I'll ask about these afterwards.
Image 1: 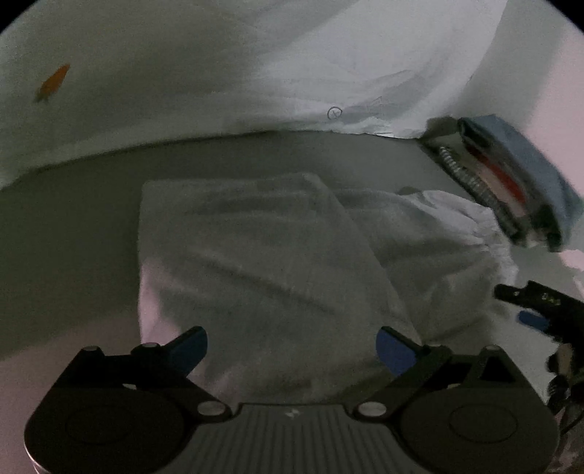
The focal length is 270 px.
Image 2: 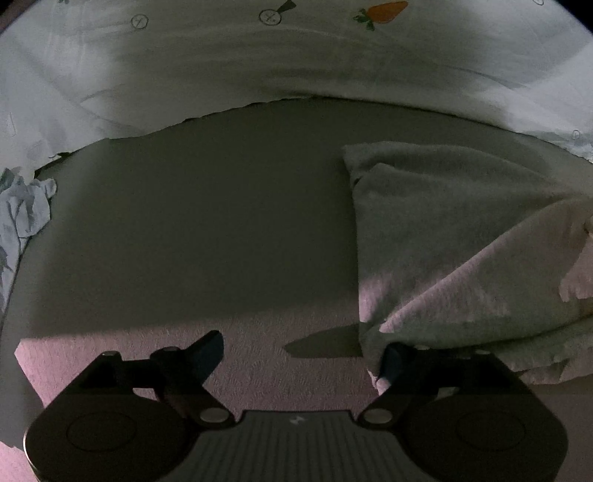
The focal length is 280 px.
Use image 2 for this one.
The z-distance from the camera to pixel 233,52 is 28.7 cm.
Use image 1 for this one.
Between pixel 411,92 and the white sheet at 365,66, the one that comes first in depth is the white sheet at 365,66.
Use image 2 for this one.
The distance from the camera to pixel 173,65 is 29.1 cm.
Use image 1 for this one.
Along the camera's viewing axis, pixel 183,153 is 35.5 cm out.
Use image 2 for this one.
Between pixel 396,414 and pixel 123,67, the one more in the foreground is pixel 396,414.
